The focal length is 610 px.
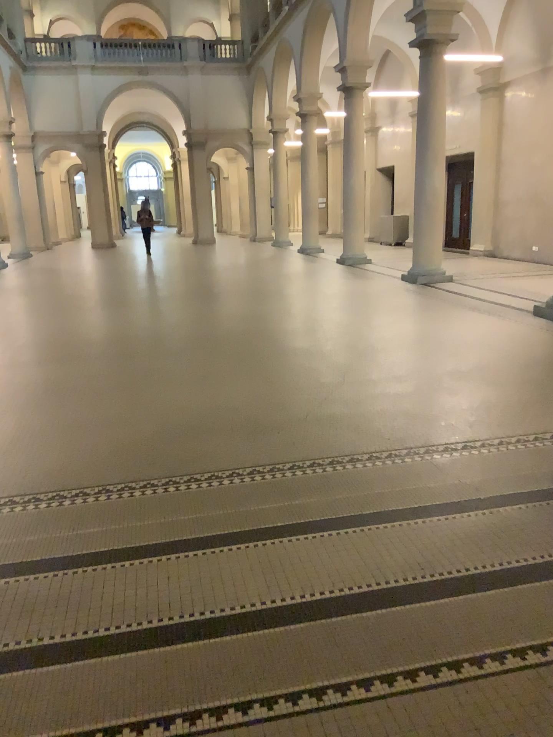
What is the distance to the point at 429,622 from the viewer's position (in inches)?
89.5

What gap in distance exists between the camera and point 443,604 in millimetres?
2367

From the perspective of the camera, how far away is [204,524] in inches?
119

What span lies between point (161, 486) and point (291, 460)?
80 centimetres

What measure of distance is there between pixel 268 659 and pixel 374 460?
69.4 inches

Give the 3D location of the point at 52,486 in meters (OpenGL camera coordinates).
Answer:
(-1.28, -0.72, -3.51)

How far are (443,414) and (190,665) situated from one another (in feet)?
9.29

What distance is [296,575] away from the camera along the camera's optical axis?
2.58 metres

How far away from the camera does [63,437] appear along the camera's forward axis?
4.20m

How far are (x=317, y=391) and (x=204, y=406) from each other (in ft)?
3.02

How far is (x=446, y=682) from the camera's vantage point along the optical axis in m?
1.98

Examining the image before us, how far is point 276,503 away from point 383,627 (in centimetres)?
107

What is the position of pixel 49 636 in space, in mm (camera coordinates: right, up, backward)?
(-837, -1021, -2264)

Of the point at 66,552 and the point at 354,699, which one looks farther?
the point at 66,552

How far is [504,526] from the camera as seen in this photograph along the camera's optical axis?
2.89m

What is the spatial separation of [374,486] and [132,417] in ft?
6.55

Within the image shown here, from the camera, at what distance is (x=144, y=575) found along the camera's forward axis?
262 centimetres

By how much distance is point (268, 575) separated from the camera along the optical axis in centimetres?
259

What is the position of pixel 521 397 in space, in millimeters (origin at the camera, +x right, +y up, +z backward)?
(1879, -282, -4676)
